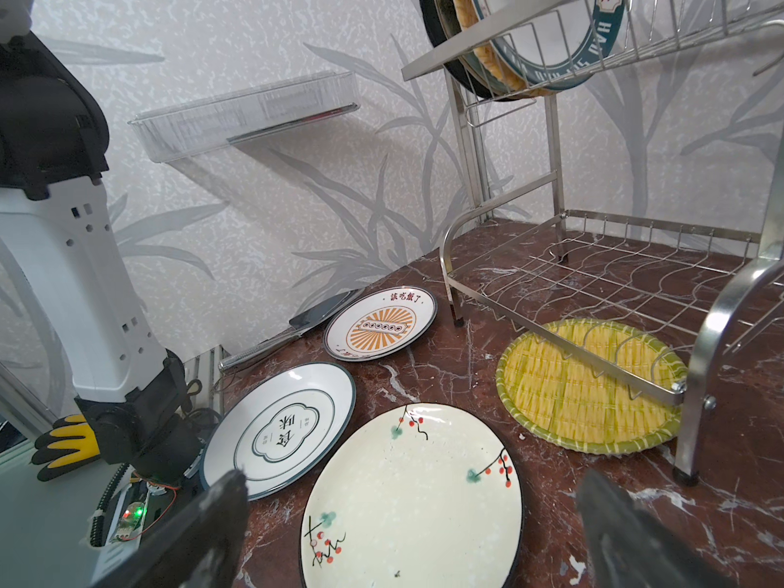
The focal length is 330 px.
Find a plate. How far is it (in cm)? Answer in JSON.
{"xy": [412, 515], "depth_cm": 29.3}
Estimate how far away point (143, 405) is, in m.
0.343
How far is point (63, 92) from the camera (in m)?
0.255
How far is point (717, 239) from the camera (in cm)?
49.7
